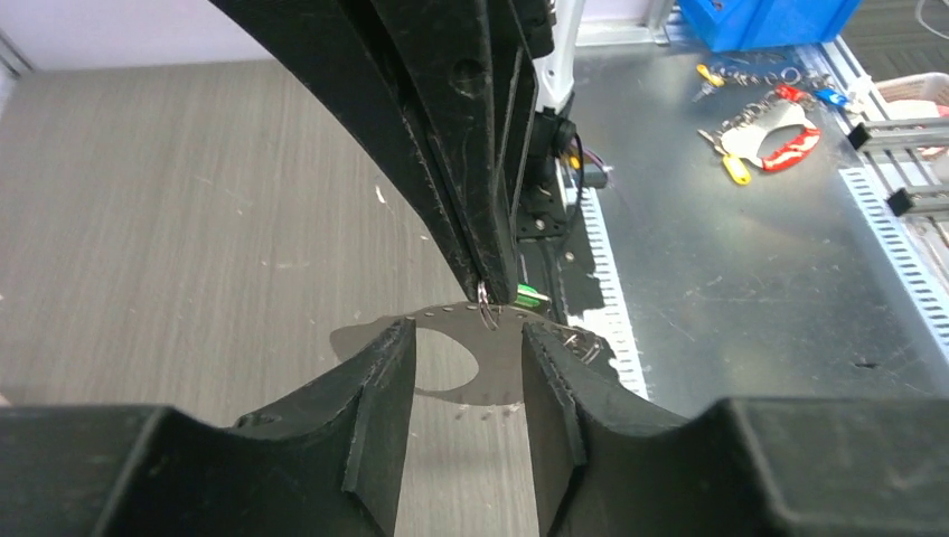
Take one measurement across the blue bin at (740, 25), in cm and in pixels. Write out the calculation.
Actual size ≈ 22.8 cm
Edges: (691, 25), (844, 25)
Size in pixels = 844 - 691 = 153 px
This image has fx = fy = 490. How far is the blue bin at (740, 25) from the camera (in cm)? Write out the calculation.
Distance = focal length · actual size / size in pixels = 490 · 22.8 / 153 = 73.0 cm
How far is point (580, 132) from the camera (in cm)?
68.2
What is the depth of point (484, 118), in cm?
11.5
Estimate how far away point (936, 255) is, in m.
0.584
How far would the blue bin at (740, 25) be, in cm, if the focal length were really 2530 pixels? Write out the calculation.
Distance = focal length · actual size / size in pixels = 2530 · 22.8 / 153 = 377.0 cm
